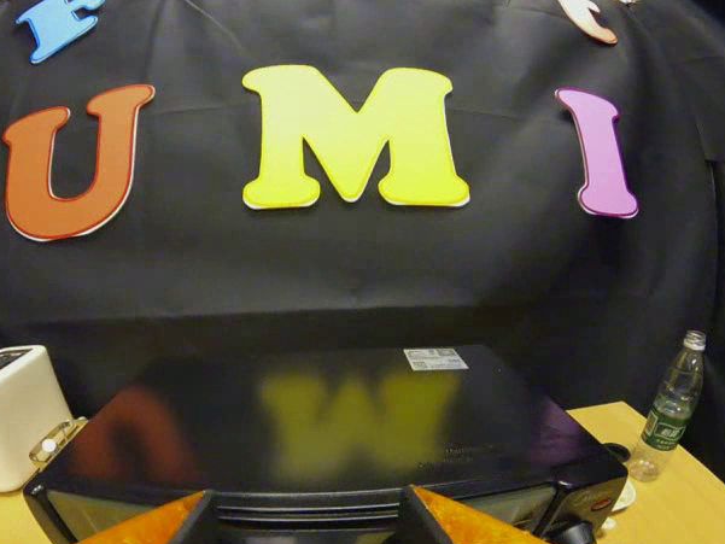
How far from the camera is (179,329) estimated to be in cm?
48.8

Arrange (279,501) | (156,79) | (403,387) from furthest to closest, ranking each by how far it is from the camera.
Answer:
(156,79) → (403,387) → (279,501)

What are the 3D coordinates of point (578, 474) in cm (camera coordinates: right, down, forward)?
(10.8, 10.0, 13.8)

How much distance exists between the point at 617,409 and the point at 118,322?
31.08 inches

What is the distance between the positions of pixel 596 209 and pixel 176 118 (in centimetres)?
68.1

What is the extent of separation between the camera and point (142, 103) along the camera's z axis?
1.544 feet

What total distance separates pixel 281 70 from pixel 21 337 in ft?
2.088

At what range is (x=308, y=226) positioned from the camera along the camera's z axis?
1.703 ft

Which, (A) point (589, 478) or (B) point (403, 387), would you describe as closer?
(A) point (589, 478)

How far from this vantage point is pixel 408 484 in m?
0.137

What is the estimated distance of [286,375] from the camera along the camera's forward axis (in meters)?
0.252

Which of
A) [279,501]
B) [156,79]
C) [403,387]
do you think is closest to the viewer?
[279,501]

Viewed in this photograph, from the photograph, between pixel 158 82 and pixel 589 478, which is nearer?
pixel 589 478

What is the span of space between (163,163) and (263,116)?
0.160 m

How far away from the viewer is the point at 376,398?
22.0 cm

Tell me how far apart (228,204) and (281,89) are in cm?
21.4

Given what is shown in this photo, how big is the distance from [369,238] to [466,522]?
45.8 cm

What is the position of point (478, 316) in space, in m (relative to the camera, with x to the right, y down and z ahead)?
(0.175, 0.070, 0.558)

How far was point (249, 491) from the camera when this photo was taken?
0.421ft

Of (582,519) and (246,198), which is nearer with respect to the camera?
(582,519)

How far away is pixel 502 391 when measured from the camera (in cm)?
22.9

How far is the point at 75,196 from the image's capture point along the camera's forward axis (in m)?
0.462

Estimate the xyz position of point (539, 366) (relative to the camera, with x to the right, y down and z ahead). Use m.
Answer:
(0.307, 0.165, 0.591)
